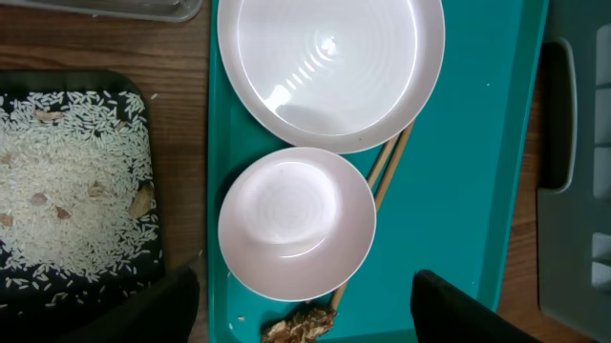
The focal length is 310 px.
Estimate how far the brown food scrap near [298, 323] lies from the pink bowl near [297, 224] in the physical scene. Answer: 0.089 m
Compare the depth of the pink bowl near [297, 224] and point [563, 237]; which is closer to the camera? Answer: the pink bowl near [297, 224]
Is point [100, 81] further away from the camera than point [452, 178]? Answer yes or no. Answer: no
